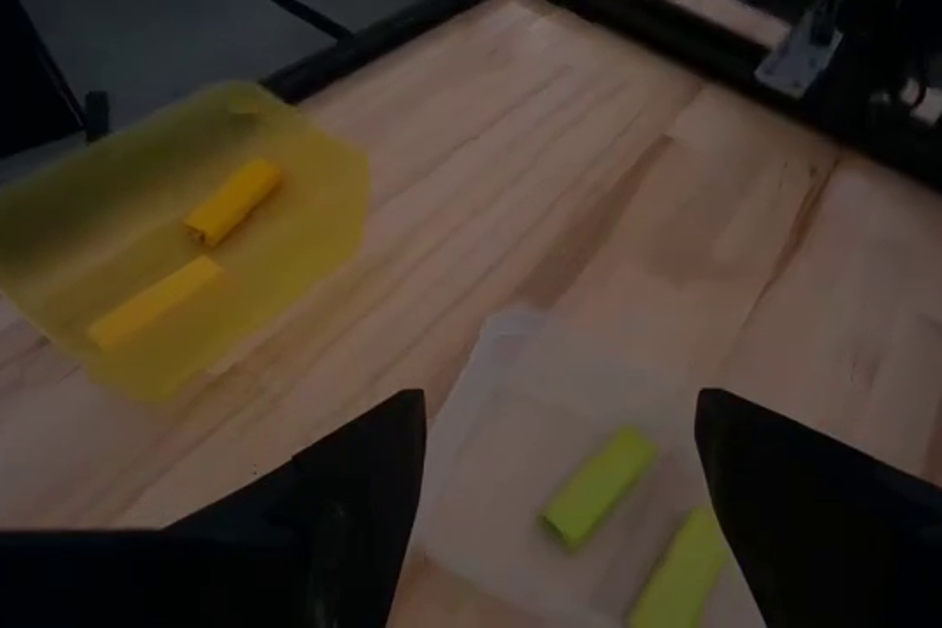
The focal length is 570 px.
Query: If we keep only the pixel columns to the right of the yellow block seen at (225, 208)'s center, is the lime green block seen at (609, 471)'s center kept?
Result: Yes
Query: If the photo were rotated 360 degrees, which side would the yellow block seen at (225, 208) end up on, left or right?
Result: Left
